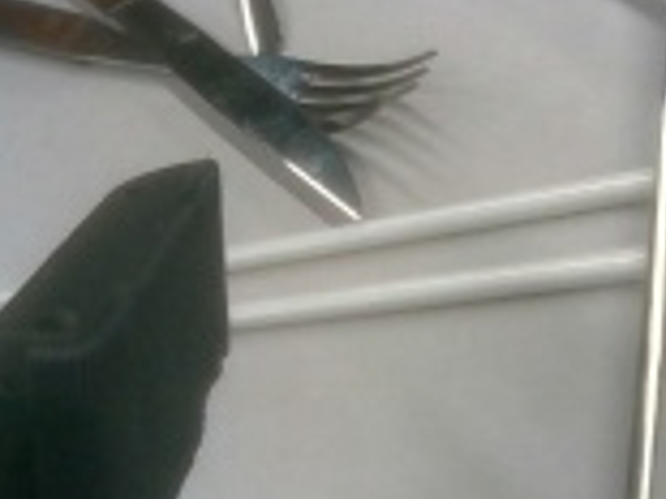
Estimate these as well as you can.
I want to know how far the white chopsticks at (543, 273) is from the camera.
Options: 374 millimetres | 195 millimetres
195 millimetres
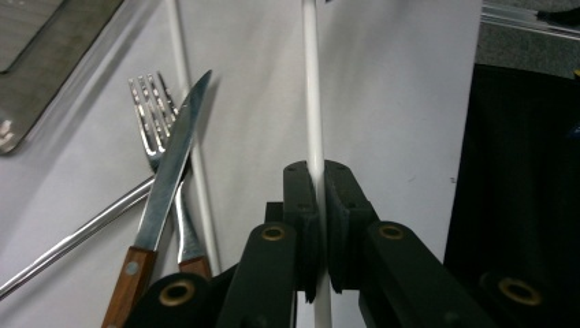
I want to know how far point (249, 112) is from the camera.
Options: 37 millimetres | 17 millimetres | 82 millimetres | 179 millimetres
179 millimetres
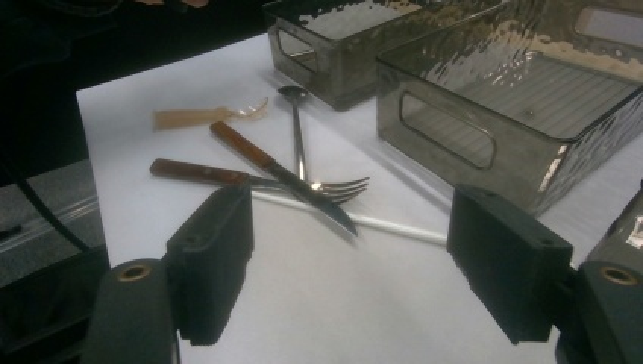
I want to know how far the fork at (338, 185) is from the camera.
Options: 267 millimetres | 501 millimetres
267 millimetres
